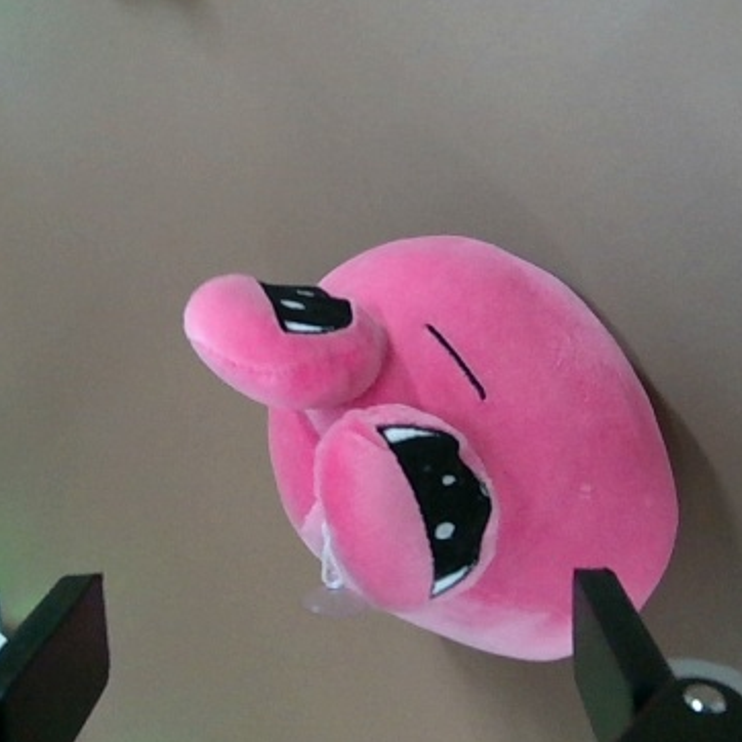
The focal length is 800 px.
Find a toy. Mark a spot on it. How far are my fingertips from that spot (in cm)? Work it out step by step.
Where the fingertips would meet: pixel (340, 585), depth ≈ 16.4 cm
Toy: pixel (466, 447), depth ≈ 24.1 cm
Ahead = object depth - fingertip depth = 24.1 - 16.4 = 7.7 cm
Right of the fingertips ≈ 3.3 cm
Down from the fingertips ≈ -1.4 cm
Distance = sqrt(ahead^2 + right^2 + down^2) = sqrt(7.7^2 + 3.3^2 + (-1.4)^2) = 8.5 cm
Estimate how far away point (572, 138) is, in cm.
39.4
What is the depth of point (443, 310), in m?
0.291
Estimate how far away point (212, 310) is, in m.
0.243
